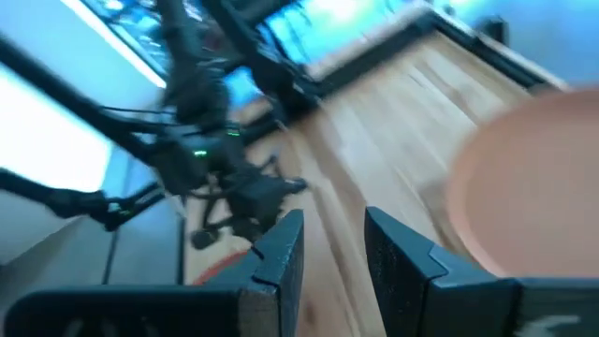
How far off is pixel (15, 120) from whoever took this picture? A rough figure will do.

about 253 cm

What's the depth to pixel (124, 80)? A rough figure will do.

about 328 cm

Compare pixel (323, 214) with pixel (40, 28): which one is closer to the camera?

pixel (323, 214)

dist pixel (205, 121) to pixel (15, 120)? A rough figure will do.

about 317 cm

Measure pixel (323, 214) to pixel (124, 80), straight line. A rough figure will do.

about 355 cm

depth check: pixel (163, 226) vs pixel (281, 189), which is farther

pixel (163, 226)

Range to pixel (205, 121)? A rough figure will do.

about 39 cm

